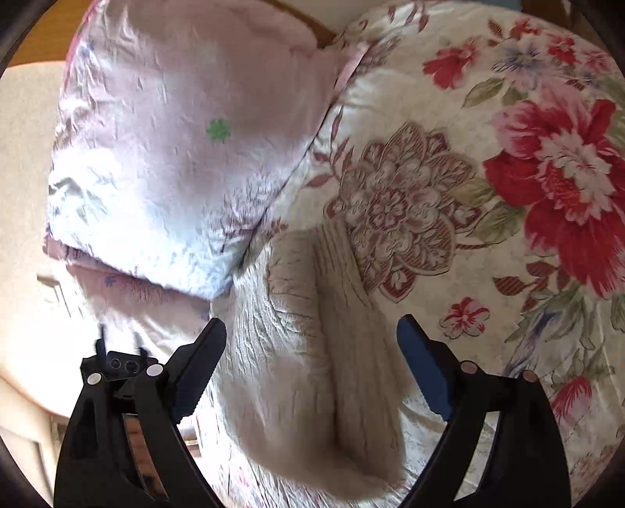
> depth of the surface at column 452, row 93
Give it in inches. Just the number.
5.0
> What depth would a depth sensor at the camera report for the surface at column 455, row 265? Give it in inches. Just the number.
5.0
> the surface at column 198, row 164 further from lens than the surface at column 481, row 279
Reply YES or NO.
YES
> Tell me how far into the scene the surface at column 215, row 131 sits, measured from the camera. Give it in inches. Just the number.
7.7
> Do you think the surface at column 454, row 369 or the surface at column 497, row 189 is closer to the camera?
surface at column 454, row 369
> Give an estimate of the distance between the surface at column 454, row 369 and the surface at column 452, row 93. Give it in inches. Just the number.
7.2
